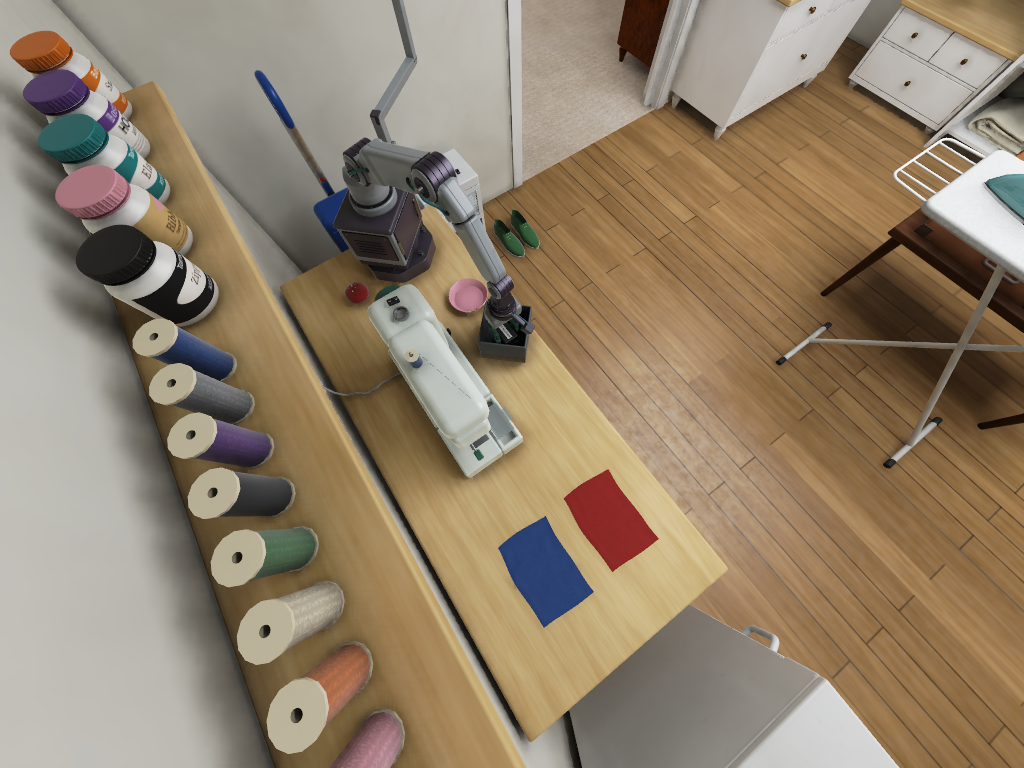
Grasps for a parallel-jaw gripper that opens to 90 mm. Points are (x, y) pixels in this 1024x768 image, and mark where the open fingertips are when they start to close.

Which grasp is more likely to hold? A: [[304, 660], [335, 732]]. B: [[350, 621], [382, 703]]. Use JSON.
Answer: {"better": "A", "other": "slips"}

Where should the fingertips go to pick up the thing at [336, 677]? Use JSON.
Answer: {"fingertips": [[307, 651], [339, 735]]}

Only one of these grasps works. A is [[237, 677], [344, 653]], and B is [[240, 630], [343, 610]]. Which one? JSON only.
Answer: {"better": "B", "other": "slips"}

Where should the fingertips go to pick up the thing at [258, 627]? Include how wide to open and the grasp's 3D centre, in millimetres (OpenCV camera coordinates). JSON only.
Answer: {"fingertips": [[292, 576], [292, 664]], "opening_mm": 59, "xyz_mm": [-166, 178, 272]}

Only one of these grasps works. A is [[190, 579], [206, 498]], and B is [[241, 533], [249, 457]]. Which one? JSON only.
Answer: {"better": "B", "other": "slips"}

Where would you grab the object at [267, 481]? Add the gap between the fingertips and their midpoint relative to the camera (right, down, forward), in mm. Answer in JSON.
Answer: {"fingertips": [[231, 531], [252, 459]], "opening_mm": 58, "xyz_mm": [-229, 94, 305]}

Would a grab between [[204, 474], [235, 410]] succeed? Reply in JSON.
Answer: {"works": true}

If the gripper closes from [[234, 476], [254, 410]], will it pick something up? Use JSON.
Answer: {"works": false, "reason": "blocked"}

